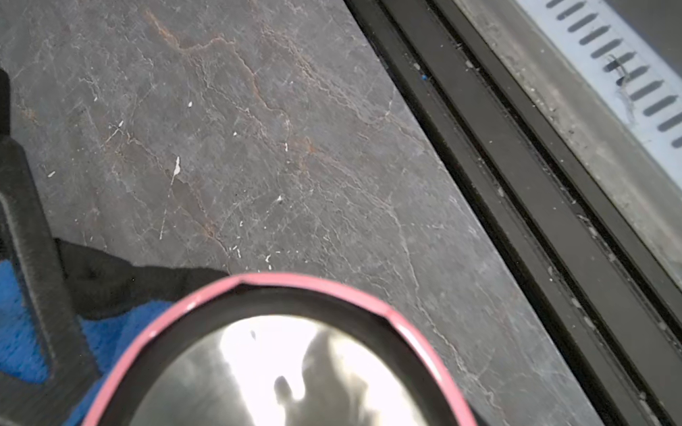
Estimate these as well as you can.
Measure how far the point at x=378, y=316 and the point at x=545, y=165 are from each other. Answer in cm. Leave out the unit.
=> 26
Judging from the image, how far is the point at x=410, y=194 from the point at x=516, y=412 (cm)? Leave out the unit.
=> 13
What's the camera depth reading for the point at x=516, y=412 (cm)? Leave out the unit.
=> 28
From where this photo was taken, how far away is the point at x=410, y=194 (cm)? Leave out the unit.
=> 32
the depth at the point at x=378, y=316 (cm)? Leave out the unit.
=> 8
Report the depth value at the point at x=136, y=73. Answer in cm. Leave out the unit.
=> 41
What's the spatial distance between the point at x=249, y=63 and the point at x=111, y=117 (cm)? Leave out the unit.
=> 15
